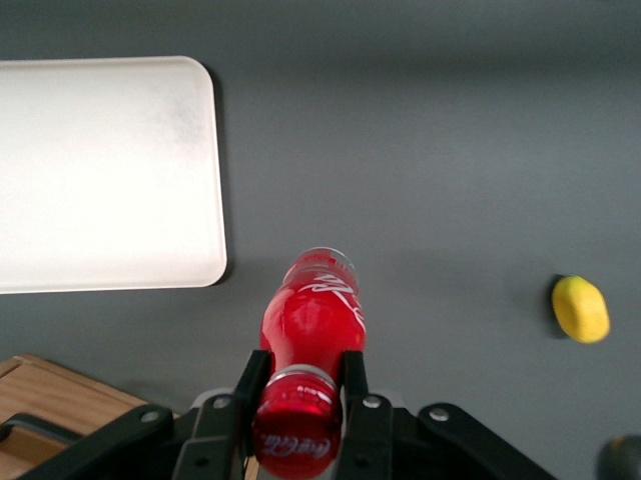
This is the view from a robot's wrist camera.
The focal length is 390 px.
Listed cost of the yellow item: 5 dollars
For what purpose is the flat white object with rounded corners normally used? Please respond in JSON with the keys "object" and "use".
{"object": "tray", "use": "holding or carrying items"}
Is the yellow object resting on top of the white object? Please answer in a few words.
No, it is not.
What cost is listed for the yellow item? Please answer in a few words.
5 dollars
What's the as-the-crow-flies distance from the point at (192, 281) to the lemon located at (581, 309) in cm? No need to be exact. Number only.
47
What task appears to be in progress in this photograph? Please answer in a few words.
Gripping a red Coca-Cola container
